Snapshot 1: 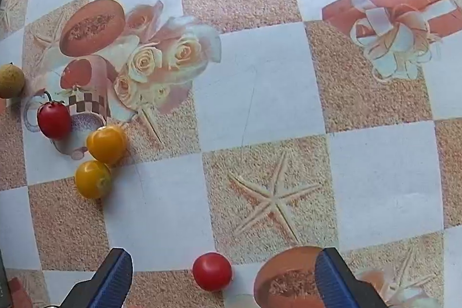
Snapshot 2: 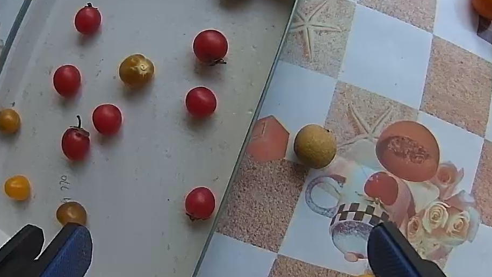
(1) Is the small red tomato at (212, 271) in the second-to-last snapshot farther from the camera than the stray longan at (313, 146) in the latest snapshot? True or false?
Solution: False.
